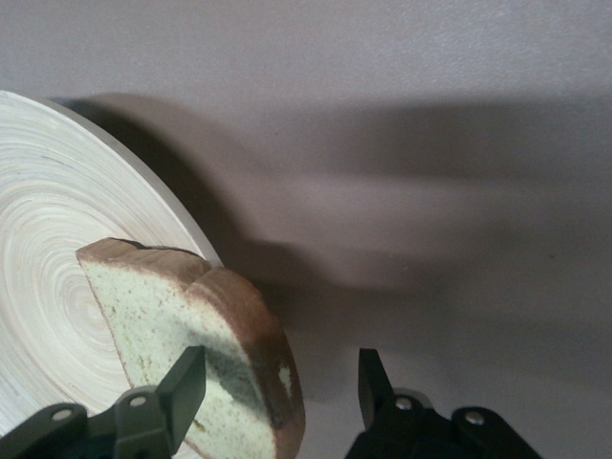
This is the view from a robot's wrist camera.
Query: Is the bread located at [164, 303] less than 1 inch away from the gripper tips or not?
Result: no
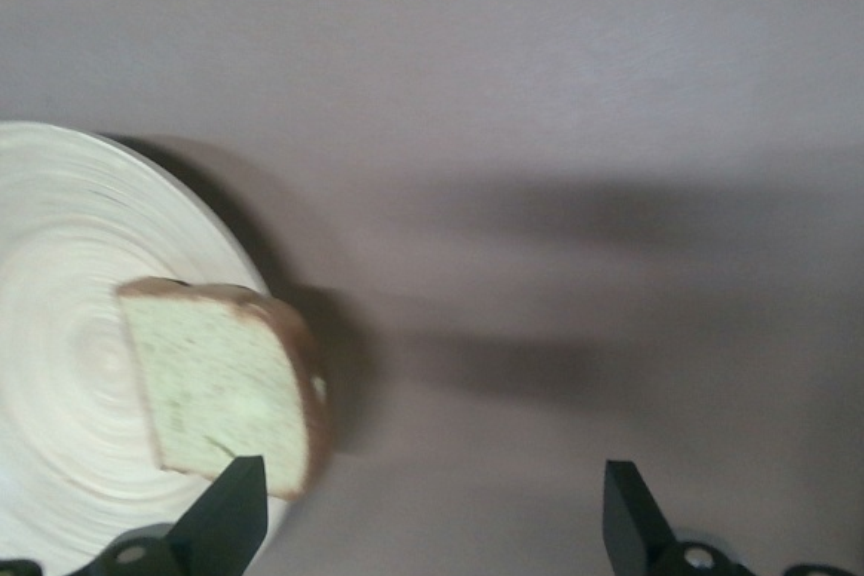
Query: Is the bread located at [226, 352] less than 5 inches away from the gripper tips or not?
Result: no
